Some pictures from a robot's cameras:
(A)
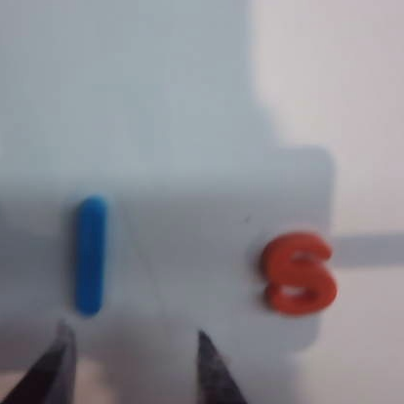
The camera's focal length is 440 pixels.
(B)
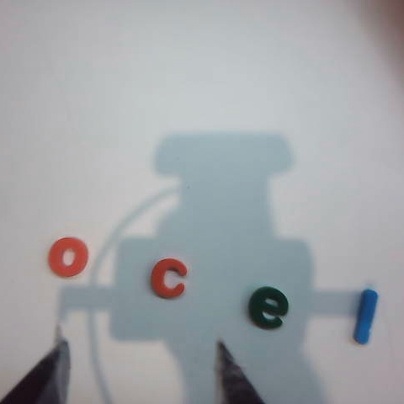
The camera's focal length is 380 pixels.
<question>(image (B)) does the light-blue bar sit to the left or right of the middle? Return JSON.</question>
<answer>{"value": "right"}</answer>
